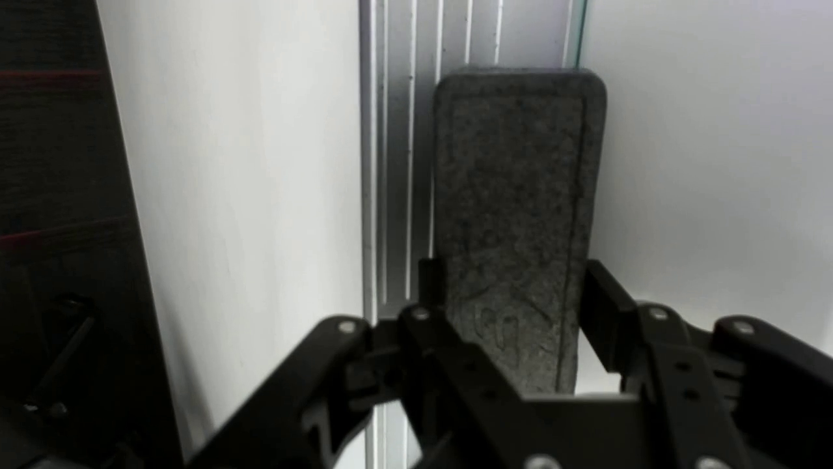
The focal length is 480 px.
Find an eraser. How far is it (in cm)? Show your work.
Pixel: (514, 195)
Endpoints: (433, 228), (590, 232)
Apparent span = sqrt((590 - 433)^2 + (232 - 228)^2) = 157 px
Actual span: about 4.7 cm
Distance = focal length * actual span / apparent span = 480 * 4.7 / 157 = 14.4 cm
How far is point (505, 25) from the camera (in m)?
0.152
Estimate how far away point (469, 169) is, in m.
0.137
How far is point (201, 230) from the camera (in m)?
0.618
